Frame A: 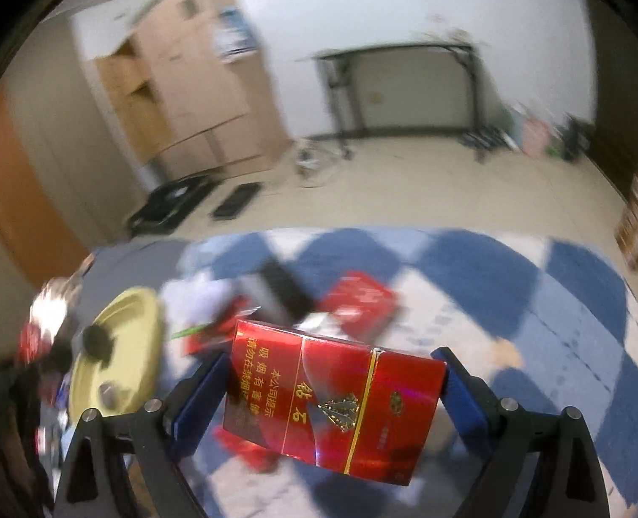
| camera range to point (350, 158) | 1.64 m. |
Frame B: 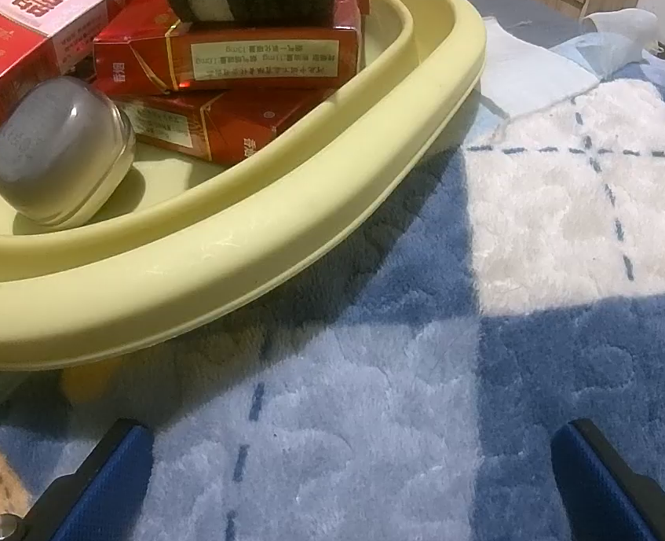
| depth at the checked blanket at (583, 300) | 0.17 m. |
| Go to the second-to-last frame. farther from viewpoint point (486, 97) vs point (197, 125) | Point (197, 125). |
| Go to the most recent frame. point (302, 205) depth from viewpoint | 0.12 m. |
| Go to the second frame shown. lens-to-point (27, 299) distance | 0.10 m. |
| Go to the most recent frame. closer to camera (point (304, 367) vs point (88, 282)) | Point (88, 282). |
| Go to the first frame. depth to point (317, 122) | 1.91 m. |
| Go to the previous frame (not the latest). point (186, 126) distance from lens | 1.70 m. |
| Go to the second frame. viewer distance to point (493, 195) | 0.20 m. |
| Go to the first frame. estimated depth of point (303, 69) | 1.59 m. |
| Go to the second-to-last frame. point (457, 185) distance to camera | 1.17 m. |
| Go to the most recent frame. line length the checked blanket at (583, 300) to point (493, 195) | 0.06 m. |
